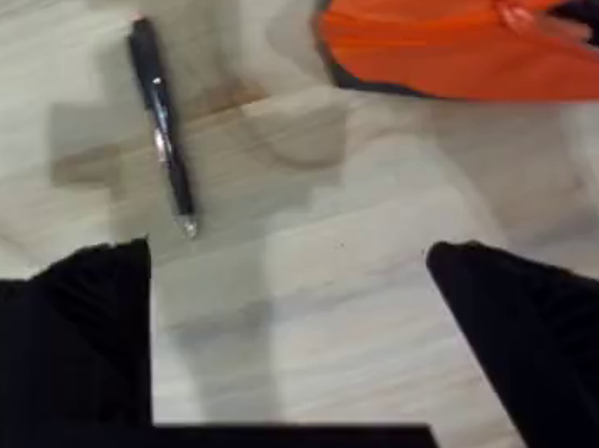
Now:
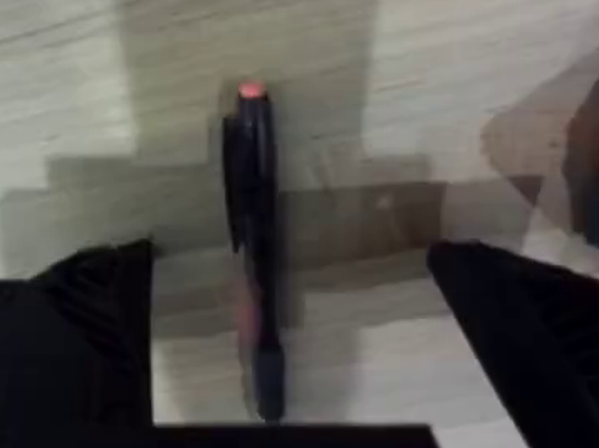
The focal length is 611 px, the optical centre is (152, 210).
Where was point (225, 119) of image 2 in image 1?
[129, 36]
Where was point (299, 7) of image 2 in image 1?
out of view
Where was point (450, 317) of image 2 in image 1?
[280, 147]
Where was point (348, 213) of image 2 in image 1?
[205, 85]
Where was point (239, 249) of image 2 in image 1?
[149, 108]
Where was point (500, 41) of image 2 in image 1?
out of view
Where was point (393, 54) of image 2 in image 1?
out of view
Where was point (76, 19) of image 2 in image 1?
out of view
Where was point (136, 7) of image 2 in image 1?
out of view
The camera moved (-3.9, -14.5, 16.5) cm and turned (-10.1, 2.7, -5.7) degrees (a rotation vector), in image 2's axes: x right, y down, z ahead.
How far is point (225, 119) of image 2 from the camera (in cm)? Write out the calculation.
Match in image 1: (129, 36)
Lens distortion: small
Without the rotation = (129, 36) rotated by (10.1, -2.7, 5.7) degrees = (122, -91)
Disparity in y = -91 - 119 = -210 px
Pixels from centre = -91 - 210 = -301 px
Depth = (focal length * move down - pixels from centre * move ahead) / disparity = (611 * (-14.5) - (-301) * 16.5) / (-210) = (-8859.5 - (-4966.5)) / (-210) = -3893 / (-210) = 18.5 cm
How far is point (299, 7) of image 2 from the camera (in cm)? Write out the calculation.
Match in image 1: out of view, so can't triangulate
Estimated depth: about 17.5 cm
